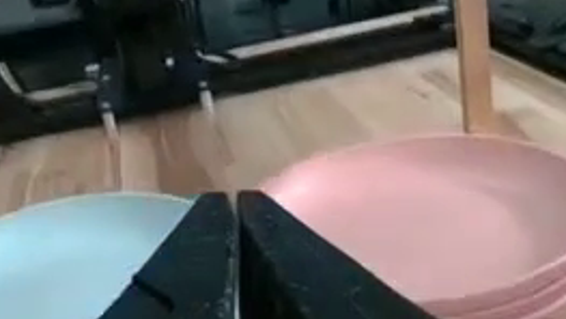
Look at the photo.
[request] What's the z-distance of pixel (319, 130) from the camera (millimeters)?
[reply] approximately 653 millimeters
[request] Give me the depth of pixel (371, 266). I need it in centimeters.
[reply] approximately 40.5 centimeters
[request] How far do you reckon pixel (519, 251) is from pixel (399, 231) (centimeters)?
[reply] approximately 6.9 centimeters
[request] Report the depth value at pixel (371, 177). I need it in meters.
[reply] approximately 0.481 meters
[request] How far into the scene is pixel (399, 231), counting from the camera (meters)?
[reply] approximately 0.434 meters
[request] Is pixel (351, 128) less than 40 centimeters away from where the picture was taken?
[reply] nope
